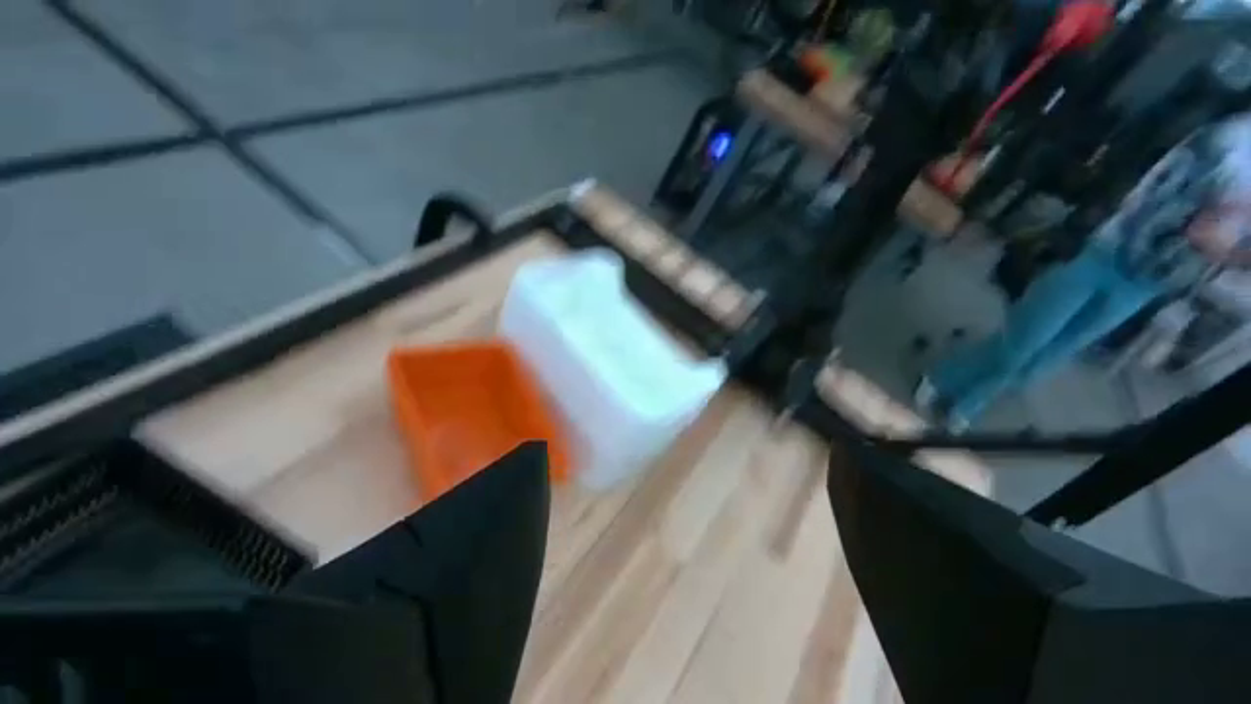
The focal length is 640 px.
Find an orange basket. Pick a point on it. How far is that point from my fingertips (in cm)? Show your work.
Where the fingertips would meet: pixel (690, 469), depth ≈ 11.0 cm
Orange basket: pixel (472, 409), depth ≈ 60.4 cm
Ahead = object depth - fingertip depth = 60.4 - 11.0 = 49.4 cm
Right of the fingertips ≈ -16.3 cm
Down from the fingertips ≈ 3.0 cm
Distance = √(ahead² + right² + down²) = √(49.4² + (-16.3)² + 3.0²) = 52.1 cm
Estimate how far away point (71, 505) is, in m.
0.394
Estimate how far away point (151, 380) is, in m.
0.491
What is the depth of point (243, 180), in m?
1.903
